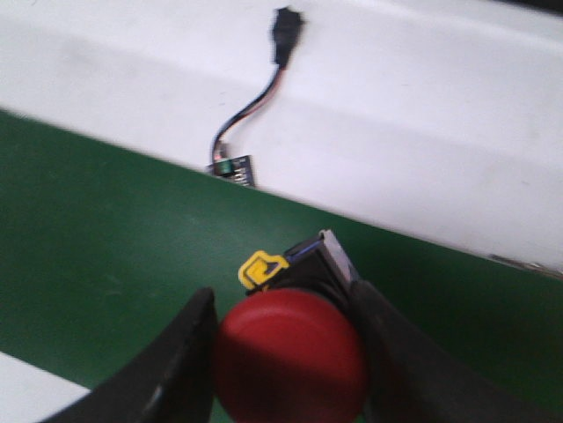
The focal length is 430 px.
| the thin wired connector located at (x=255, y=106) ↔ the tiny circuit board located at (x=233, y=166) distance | 0.048 meters |
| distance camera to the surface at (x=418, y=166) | 0.305 meters |
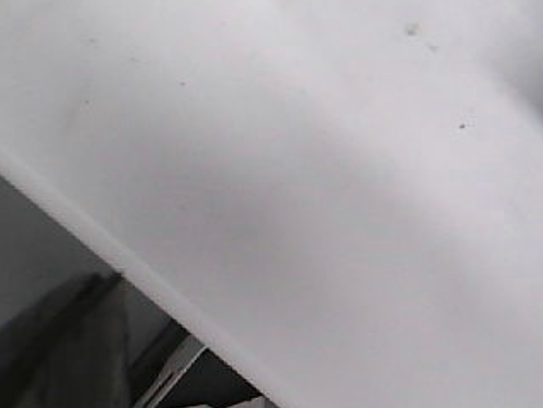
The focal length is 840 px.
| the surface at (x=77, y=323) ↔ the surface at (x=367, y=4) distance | 0.160 meters |
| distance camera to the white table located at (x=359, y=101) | 0.244 meters |
